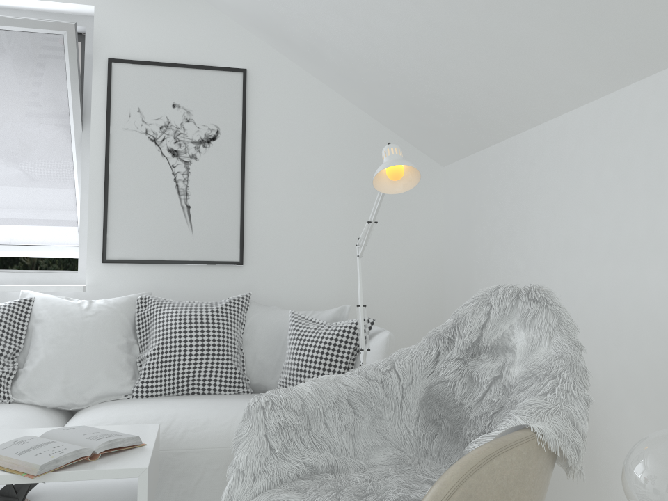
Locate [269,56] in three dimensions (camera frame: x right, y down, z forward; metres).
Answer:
(-0.36, -1.08, 3.40)

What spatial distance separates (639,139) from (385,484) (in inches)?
53.4

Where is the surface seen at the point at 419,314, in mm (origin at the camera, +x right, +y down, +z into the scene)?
(490, 367, 3529)

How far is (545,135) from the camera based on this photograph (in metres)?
2.53

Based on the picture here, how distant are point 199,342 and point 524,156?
1.63m

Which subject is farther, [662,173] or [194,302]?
[194,302]

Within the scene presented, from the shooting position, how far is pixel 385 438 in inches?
67.6

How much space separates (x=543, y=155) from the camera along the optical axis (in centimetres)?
254

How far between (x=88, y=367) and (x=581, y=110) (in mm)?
2214

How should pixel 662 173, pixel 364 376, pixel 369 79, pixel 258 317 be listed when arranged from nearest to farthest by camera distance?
1. pixel 364 376
2. pixel 662 173
3. pixel 258 317
4. pixel 369 79

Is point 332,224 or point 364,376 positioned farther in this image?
point 332,224

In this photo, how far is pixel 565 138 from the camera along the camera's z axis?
2393 millimetres

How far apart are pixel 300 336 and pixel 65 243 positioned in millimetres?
1805

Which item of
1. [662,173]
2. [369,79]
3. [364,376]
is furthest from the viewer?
[369,79]

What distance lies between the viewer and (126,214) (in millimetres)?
3200

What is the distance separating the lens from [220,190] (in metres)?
3.31

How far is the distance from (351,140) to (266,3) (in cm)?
88

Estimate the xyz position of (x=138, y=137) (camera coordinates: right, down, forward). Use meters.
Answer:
(-1.03, -0.59, 3.23)

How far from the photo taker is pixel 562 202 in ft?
7.88

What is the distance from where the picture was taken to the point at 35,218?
3.52 metres

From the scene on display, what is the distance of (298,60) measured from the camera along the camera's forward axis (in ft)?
11.0

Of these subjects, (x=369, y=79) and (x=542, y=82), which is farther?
(x=369, y=79)

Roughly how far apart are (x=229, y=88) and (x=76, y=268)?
4.75m
